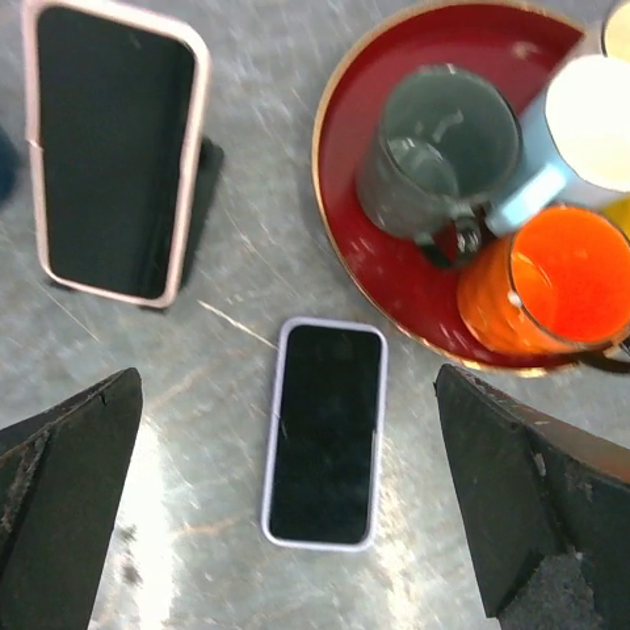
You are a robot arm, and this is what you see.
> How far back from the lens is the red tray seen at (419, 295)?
Around 15.0 in.
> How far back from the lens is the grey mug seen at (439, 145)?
Around 14.8 in.
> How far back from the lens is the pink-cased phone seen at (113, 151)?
Around 9.6 in.
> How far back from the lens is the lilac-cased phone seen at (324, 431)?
Around 13.7 in.
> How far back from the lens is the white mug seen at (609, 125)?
Around 11.7 in.
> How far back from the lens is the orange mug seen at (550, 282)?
Around 15.0 in.
